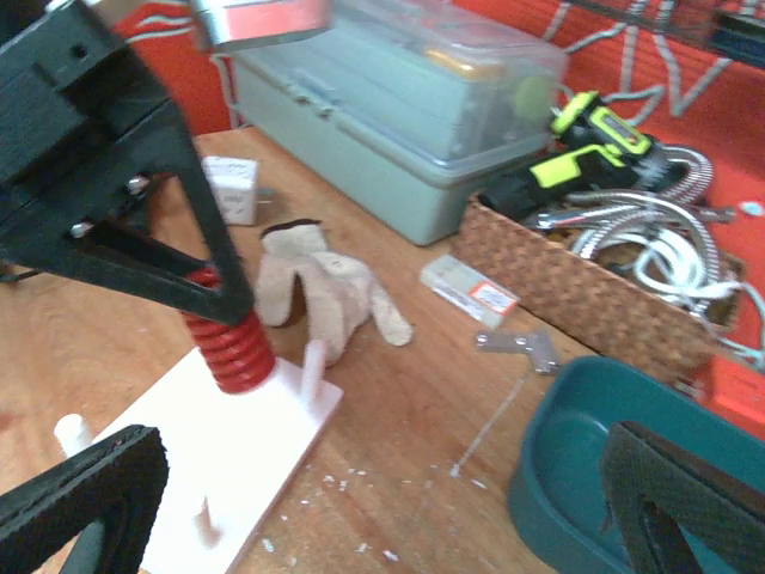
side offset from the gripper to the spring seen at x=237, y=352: 62 mm to the left.
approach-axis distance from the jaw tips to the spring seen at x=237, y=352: 90 mm.
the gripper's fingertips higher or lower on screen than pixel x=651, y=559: Higher.
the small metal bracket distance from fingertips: 380 mm.
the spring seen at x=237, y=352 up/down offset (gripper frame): 41 mm down.
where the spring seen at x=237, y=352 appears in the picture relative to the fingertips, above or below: Above.
